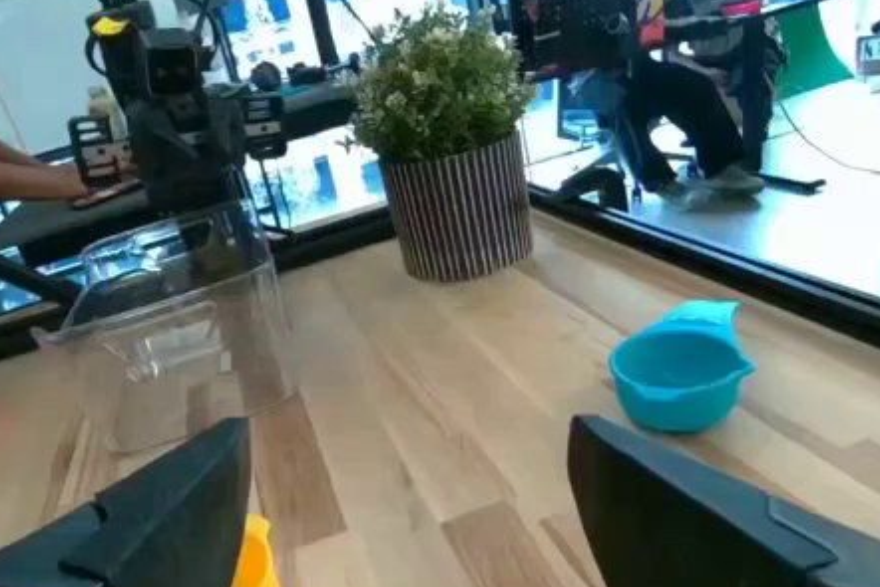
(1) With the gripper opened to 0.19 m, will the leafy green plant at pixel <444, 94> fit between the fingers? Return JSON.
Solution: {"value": true}
